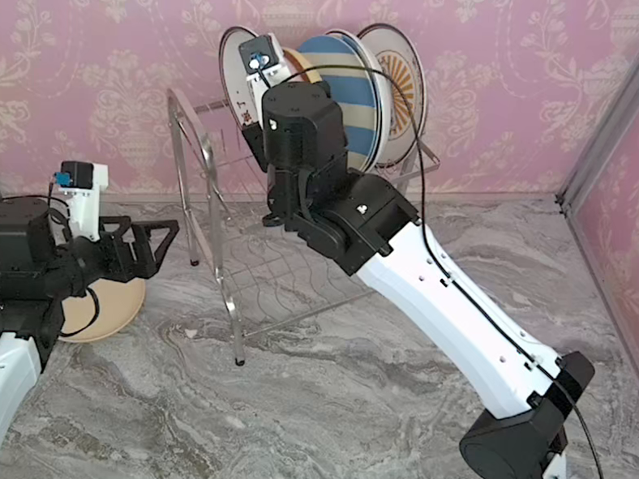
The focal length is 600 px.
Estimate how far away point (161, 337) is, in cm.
103.4
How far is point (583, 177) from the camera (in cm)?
119.8
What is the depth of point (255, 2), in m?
0.947
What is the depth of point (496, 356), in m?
0.502
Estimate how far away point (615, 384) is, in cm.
97.2
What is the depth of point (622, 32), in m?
0.983
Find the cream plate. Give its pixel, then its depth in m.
(96, 313), 0.735 m
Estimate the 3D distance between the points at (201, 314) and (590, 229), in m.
0.806
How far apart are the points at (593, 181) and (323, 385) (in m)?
0.704
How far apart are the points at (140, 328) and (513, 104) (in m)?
0.781
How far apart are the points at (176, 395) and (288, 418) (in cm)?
18.1
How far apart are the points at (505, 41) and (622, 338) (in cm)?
56.4
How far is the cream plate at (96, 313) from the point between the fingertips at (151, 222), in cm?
14.3
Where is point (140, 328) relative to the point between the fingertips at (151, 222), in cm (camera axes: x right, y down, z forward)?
-5.7, 17.0, 23.9
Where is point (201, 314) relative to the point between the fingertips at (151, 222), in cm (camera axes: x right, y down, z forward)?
4.6, 14.7, 25.8
